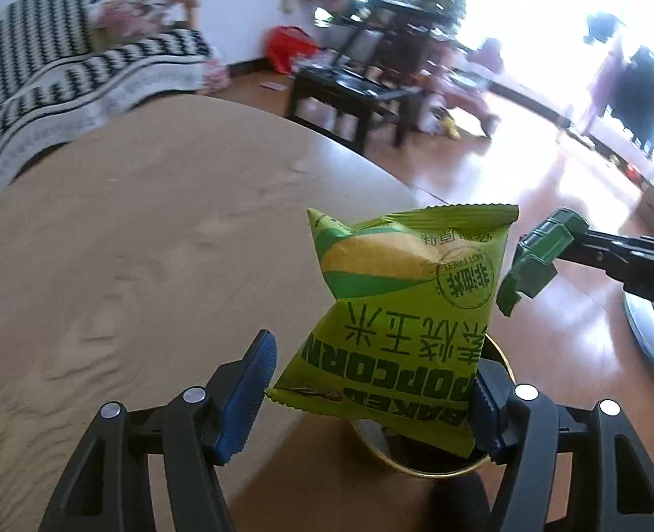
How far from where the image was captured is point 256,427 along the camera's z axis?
0.514ft

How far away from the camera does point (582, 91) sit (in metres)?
1.450

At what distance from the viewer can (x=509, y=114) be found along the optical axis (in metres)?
1.955

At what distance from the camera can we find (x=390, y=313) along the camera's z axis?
86 millimetres

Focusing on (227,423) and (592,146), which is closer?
(227,423)

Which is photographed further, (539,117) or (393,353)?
(539,117)

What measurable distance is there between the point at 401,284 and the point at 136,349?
18.3cm

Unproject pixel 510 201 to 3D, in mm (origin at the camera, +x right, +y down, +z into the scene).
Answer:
(763, -266, 1106)

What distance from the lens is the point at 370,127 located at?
3.284 feet

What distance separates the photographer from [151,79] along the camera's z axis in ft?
2.388

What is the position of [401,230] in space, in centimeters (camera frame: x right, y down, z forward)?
(2.4, -1.2, 9.9)

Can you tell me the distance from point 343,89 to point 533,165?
3.878 ft

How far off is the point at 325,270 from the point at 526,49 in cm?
331.9

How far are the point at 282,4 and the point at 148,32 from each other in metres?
1.355

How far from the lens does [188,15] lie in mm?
739

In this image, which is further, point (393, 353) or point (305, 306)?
point (305, 306)

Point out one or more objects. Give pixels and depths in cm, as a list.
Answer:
- green popcorn bag [401,311]: 8.5 cm

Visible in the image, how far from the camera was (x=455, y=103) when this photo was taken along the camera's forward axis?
144.6 centimetres
